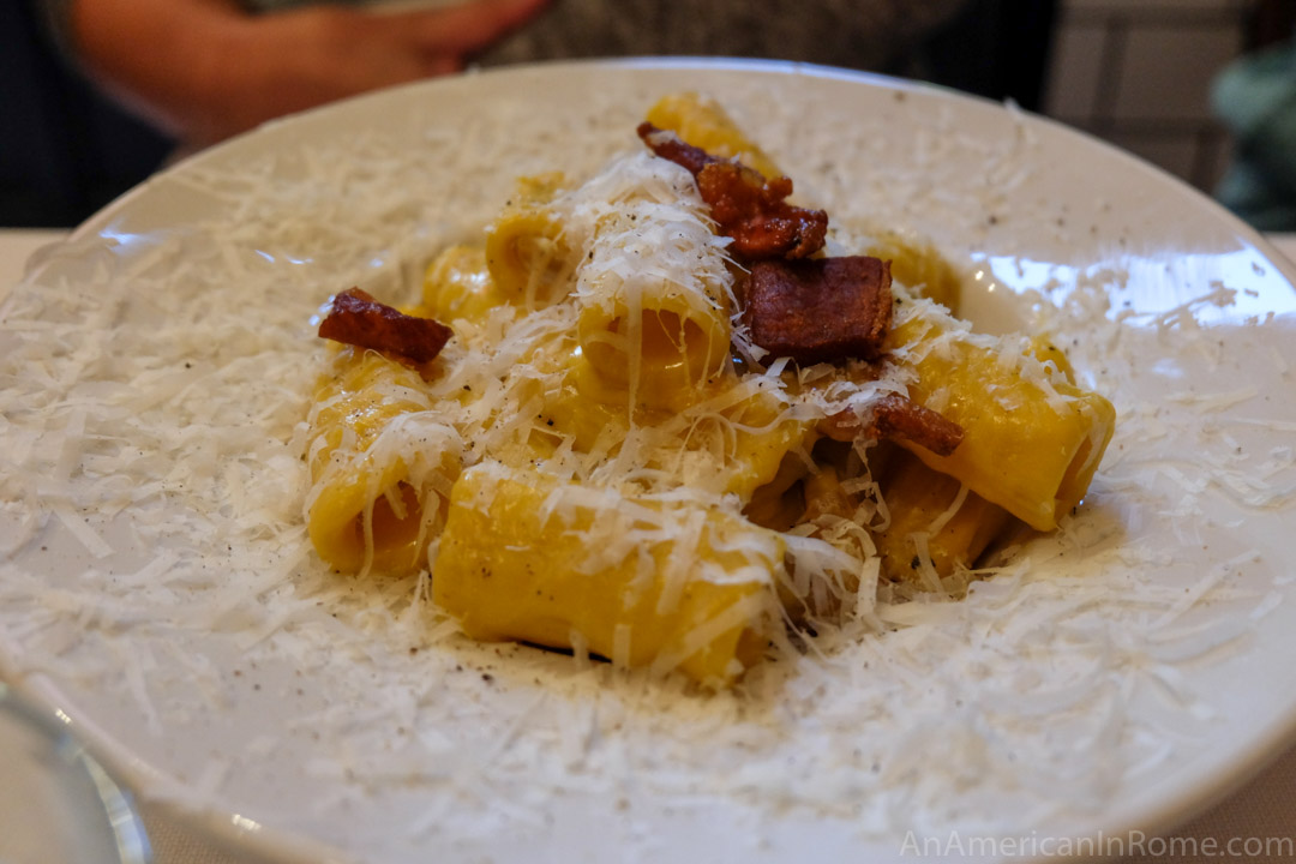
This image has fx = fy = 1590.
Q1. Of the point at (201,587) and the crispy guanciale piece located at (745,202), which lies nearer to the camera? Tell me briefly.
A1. The point at (201,587), by the look of it.

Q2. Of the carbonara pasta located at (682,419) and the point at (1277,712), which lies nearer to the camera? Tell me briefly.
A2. The point at (1277,712), by the look of it.

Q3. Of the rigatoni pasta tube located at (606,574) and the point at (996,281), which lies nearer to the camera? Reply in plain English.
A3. The rigatoni pasta tube located at (606,574), by the look of it.

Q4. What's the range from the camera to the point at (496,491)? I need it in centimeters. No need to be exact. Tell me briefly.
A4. Depth: 22 cm.

